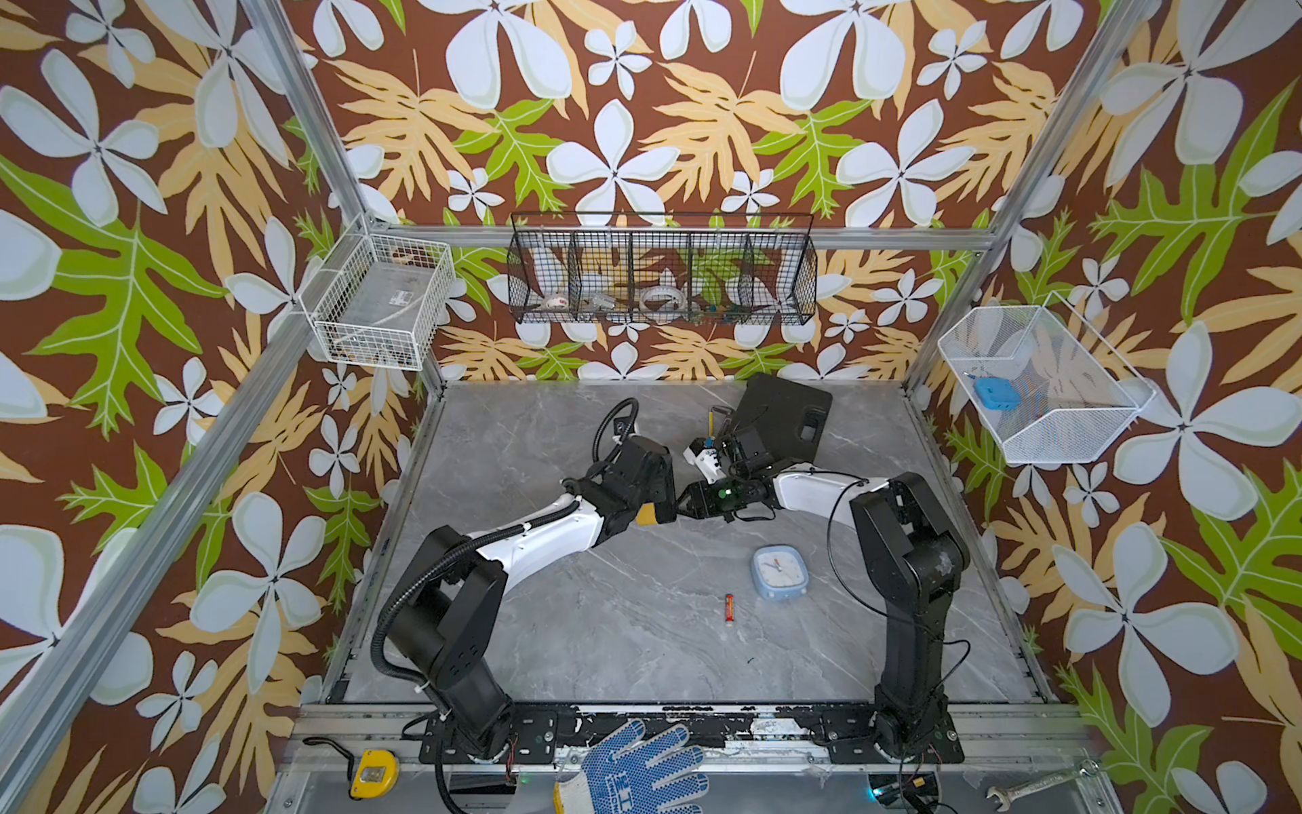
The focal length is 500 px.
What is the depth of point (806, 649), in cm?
84.2
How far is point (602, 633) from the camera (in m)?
0.86
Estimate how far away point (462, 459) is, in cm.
108.7
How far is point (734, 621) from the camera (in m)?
0.87
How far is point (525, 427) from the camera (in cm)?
114.6
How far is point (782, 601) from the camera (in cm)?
88.2
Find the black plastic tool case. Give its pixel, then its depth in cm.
(777, 418), 108.5 cm
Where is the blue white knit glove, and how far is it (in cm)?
(635, 770), 72.6 cm
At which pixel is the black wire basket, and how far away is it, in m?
(574, 268), 0.984 m
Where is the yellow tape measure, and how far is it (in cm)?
(377, 772), 70.9 cm
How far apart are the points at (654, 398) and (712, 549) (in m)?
0.41
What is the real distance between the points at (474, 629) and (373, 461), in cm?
68.4
